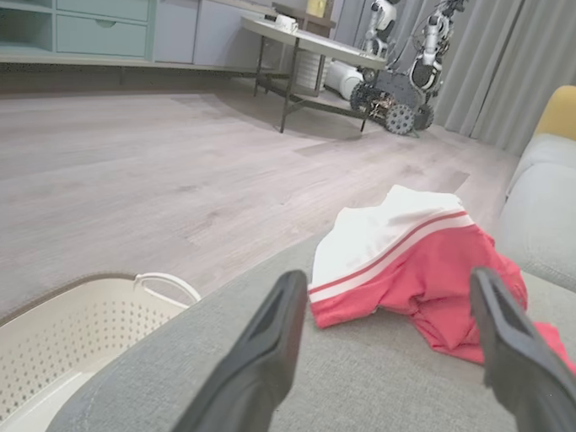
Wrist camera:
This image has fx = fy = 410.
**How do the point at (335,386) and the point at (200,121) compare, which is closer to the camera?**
the point at (335,386)

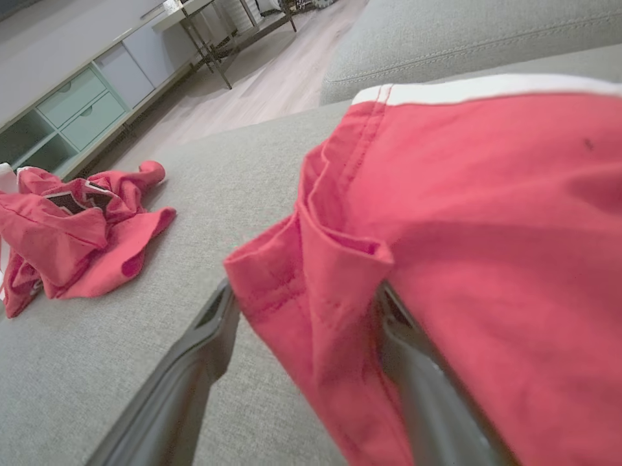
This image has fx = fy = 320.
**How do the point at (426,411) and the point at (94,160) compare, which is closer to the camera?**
the point at (426,411)

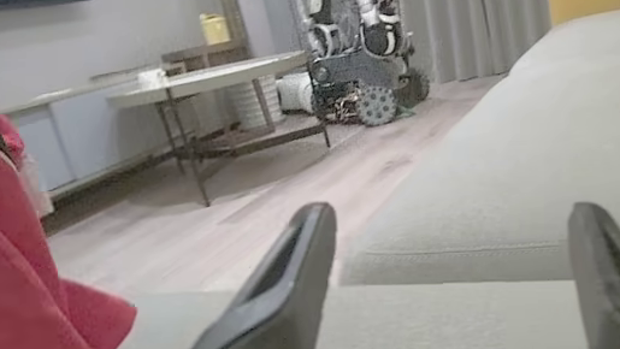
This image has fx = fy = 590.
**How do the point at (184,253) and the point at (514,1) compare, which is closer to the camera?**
the point at (184,253)

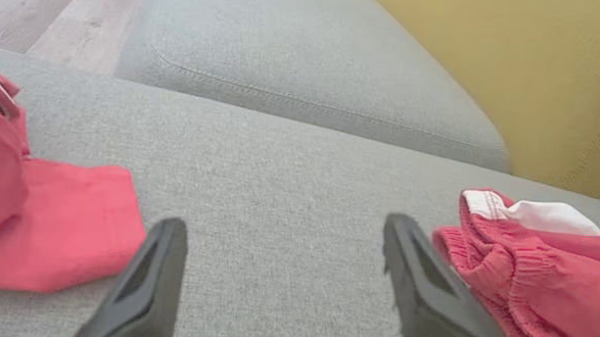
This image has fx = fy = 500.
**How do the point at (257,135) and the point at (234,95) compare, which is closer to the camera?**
the point at (257,135)

